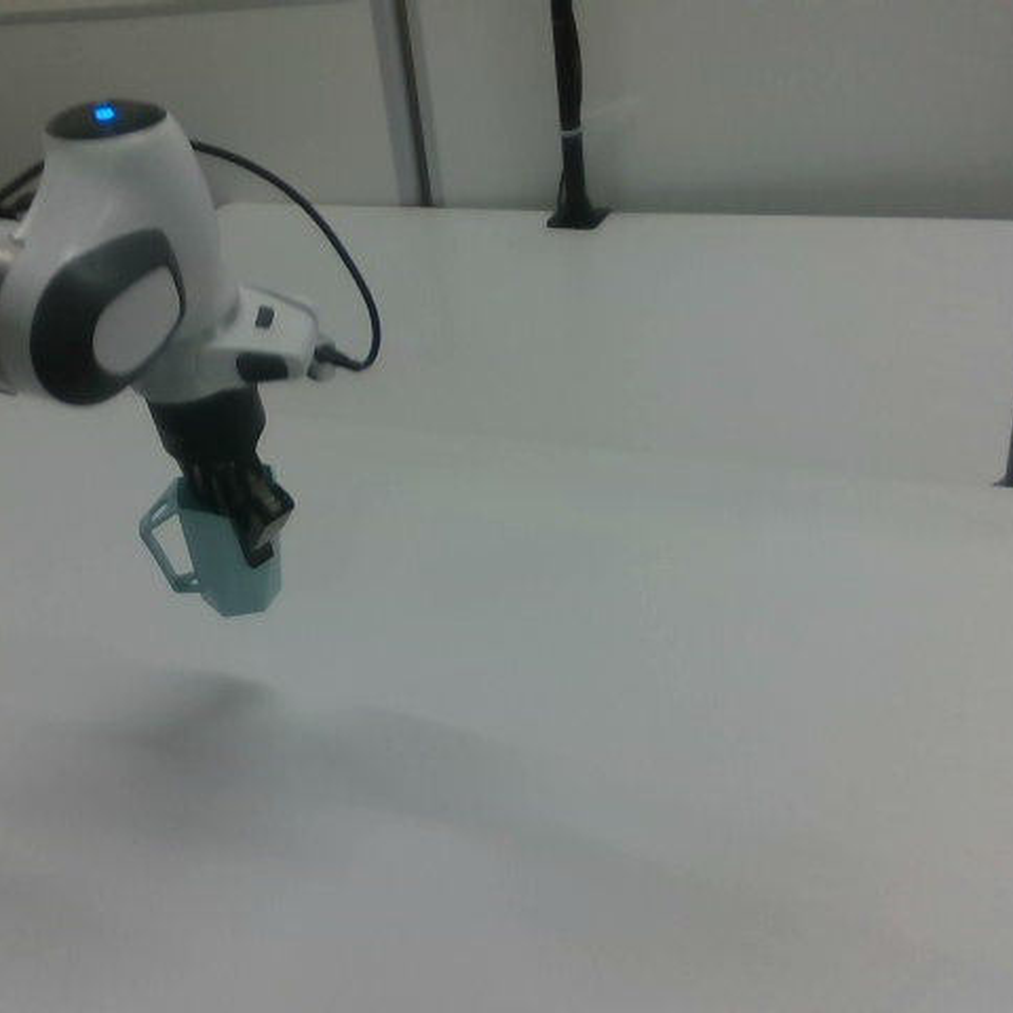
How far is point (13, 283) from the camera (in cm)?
68.5
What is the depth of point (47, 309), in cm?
67.9
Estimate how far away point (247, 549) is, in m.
0.950
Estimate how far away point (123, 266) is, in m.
0.701
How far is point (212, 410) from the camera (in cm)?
83.3
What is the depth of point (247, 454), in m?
0.868
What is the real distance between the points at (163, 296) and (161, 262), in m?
0.019
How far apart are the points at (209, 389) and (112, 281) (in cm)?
13.5
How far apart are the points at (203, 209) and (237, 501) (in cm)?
23.3
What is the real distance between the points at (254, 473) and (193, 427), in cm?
5.9
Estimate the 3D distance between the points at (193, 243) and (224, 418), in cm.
13.0
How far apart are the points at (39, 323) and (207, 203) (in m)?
0.146
